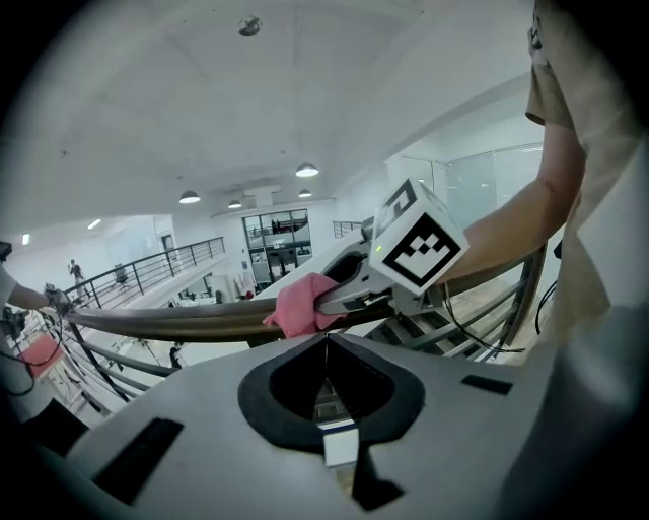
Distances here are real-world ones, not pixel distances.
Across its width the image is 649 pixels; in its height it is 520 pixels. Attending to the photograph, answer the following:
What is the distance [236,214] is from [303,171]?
19.381 feet

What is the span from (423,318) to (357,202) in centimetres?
406.6

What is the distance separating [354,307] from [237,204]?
718.7cm

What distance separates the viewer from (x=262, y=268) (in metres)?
8.46

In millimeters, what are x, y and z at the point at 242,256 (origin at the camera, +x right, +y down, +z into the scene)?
(-4650, -188, 7830)

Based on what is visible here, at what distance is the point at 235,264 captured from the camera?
7.80 meters

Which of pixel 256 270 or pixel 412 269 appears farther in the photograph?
pixel 256 270

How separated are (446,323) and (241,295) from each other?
921.8 cm

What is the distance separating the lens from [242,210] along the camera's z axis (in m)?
7.25

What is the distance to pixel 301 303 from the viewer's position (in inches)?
7.47

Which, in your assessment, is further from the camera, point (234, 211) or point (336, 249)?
point (234, 211)

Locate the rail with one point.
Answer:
(173, 326)

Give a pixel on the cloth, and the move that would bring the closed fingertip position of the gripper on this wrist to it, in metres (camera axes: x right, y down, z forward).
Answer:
[302,308], offset (-0.040, 0.008, 0.079)

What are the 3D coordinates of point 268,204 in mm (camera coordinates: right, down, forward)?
(-2460, -2293, 5952)

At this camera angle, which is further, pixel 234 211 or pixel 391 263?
pixel 234 211

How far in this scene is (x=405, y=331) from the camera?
73.12 inches

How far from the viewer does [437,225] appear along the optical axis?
10.1 cm

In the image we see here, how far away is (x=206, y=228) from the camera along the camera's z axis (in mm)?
6242

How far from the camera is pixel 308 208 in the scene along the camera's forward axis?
7815 mm
